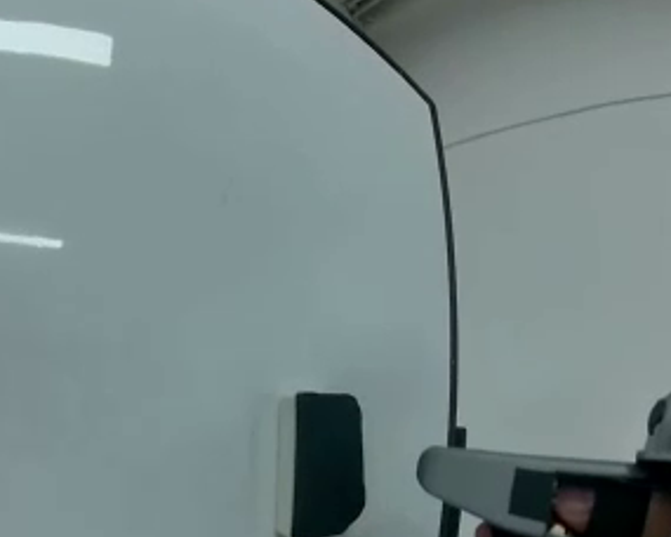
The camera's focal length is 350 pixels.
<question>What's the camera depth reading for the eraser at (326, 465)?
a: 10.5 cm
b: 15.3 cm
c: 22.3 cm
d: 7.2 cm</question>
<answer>c</answer>
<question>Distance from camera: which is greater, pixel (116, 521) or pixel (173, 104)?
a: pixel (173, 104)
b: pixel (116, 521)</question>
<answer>a</answer>
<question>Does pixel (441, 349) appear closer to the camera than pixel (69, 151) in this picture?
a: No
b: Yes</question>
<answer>a</answer>
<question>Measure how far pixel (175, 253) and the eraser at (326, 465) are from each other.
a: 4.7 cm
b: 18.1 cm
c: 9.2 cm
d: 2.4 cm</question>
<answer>b</answer>
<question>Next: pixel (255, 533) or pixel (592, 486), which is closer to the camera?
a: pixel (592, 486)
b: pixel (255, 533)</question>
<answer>a</answer>
